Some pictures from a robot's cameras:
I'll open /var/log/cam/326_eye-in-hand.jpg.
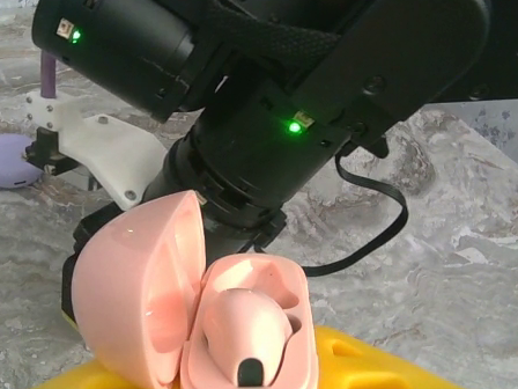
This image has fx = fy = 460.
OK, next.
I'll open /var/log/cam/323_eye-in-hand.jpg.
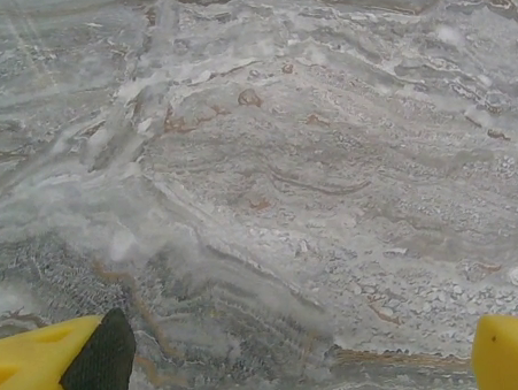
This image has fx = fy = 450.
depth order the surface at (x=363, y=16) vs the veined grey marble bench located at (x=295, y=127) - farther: the surface at (x=363, y=16)
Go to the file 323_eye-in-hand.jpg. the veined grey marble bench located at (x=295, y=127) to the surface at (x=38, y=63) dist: 17.8 cm
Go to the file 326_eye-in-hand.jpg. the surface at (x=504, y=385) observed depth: 37.7 cm
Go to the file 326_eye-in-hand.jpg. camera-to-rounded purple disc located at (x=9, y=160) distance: 33.8 cm
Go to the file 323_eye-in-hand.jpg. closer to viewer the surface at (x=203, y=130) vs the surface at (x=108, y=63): the surface at (x=203, y=130)
